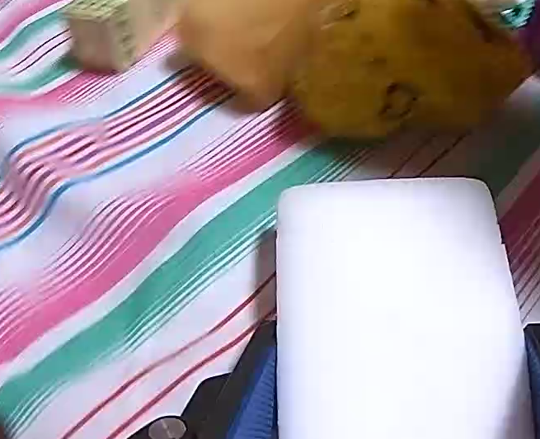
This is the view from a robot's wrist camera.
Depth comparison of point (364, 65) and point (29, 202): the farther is point (29, 202).
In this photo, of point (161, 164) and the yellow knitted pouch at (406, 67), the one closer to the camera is the yellow knitted pouch at (406, 67).
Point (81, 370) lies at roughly 131 millimeters from the camera.
